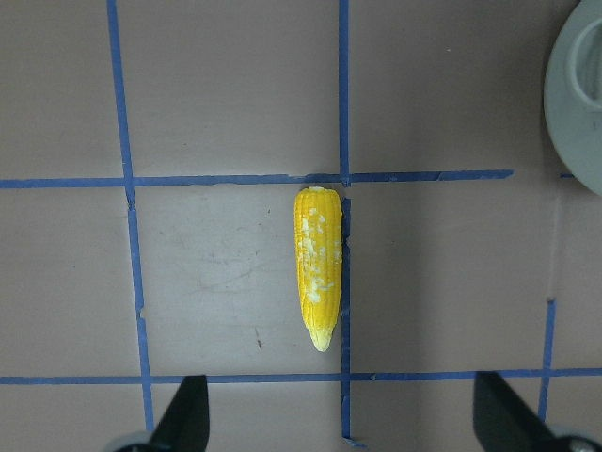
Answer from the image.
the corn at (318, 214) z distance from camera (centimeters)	43.3
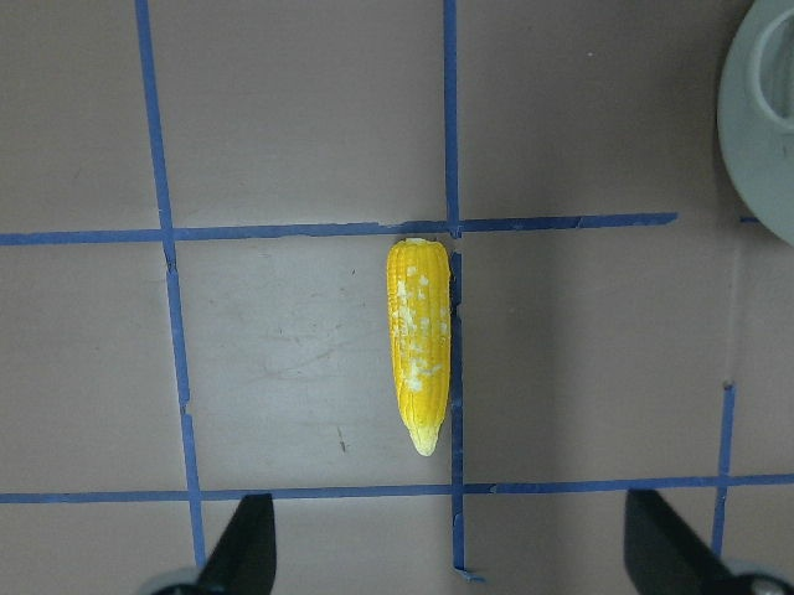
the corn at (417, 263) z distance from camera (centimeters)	43.1
